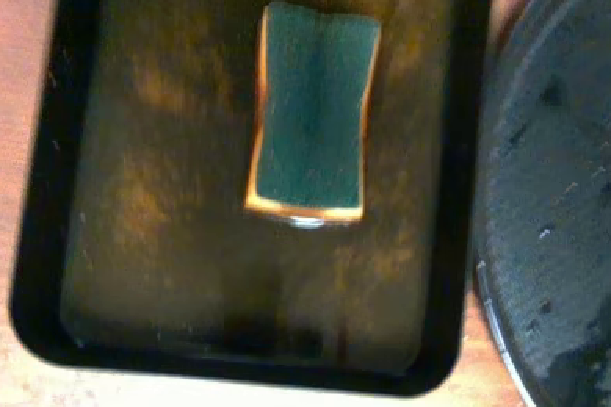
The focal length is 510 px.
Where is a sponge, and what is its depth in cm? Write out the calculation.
Position in the image: (315, 46)
Endpoints: (257, 110), (366, 121)
Apparent span = sqrt((366 - 257)**2 + (121 - 110)**2) = 110 px
True span ~ 4.9 cm
Distance from the camera = focal length * true span / apparent span = 510 * 4.9 / 110 = 22.7 cm
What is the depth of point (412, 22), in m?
0.262
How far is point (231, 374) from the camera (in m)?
0.213
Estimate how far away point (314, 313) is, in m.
0.250
